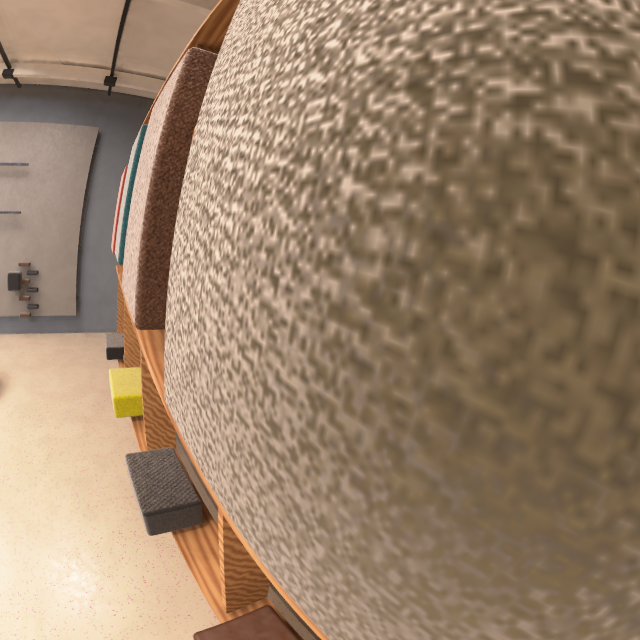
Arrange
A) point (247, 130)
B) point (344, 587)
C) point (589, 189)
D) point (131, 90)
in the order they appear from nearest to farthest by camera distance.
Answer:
point (589, 189)
point (344, 587)
point (247, 130)
point (131, 90)

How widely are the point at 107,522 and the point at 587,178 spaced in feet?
7.968

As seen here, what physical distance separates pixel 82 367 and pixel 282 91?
430.8 centimetres

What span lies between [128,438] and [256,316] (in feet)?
9.442

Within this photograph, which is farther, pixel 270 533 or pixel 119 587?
pixel 119 587

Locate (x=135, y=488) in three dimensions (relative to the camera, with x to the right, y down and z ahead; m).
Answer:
(-0.855, 0.781, 1.115)

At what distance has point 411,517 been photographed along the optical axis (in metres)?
0.115

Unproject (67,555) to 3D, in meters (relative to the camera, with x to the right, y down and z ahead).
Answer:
(-1.507, 1.406, 1.019)

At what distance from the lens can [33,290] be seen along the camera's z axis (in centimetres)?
321.5

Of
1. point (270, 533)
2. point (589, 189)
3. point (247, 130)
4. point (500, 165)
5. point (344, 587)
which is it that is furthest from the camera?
point (247, 130)

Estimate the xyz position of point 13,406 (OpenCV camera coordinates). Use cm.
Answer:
(-311.4, 87.9, 196.3)

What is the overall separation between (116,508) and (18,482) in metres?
0.874

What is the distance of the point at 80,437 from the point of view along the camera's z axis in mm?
2049

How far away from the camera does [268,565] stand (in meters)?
0.219

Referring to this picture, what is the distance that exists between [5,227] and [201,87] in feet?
15.684

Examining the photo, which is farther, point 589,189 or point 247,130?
point 247,130

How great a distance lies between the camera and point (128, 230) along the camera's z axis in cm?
105.2

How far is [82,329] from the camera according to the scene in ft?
13.473

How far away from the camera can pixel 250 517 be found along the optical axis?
0.775ft

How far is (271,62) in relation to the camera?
0.685 ft

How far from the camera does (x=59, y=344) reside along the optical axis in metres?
3.503

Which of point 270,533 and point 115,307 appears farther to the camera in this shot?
point 115,307

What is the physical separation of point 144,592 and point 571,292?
207.7 centimetres
